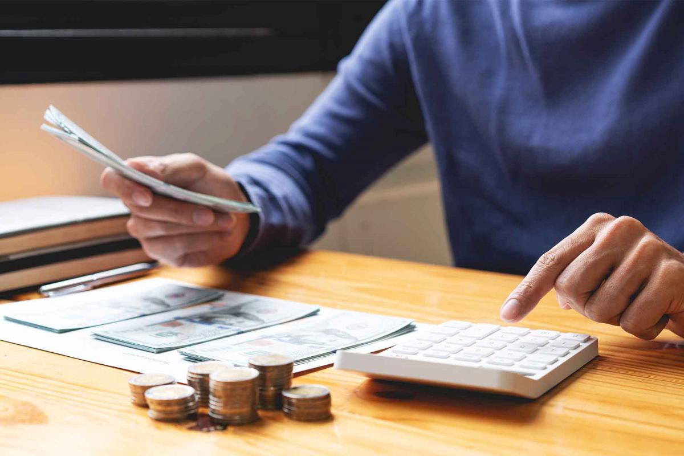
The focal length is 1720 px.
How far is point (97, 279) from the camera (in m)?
1.341
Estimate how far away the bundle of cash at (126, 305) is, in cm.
124.2
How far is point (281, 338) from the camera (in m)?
1.114
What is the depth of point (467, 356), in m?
1.025
